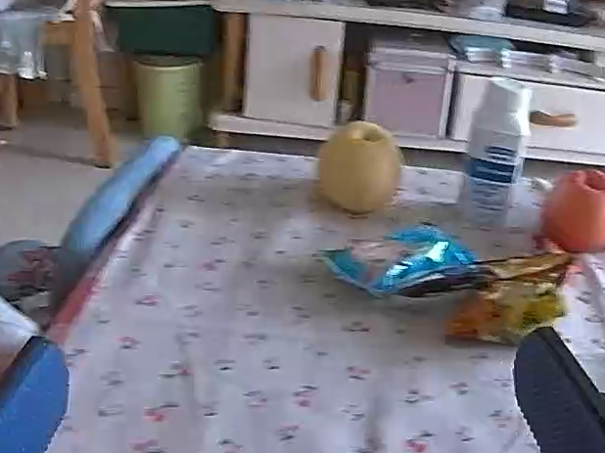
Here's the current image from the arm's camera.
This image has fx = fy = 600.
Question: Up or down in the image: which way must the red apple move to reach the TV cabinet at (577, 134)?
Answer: up

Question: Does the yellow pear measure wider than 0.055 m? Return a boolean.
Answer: true

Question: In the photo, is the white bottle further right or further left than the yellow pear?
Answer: right

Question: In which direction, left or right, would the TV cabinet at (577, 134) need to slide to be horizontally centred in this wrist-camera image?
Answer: left

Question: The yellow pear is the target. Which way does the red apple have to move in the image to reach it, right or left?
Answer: left

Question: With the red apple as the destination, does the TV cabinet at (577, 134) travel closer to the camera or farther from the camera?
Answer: closer

